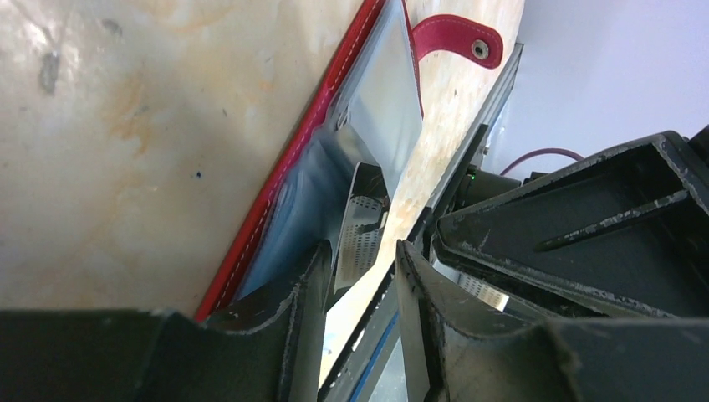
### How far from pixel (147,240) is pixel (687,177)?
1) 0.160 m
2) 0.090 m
1) 0.160 m

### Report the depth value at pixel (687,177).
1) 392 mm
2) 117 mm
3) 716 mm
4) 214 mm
2) 117 mm

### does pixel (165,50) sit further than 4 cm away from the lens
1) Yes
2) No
1) Yes

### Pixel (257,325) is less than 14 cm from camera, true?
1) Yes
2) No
1) Yes

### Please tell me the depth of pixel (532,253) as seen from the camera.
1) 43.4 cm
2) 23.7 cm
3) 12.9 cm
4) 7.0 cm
3) 12.9 cm

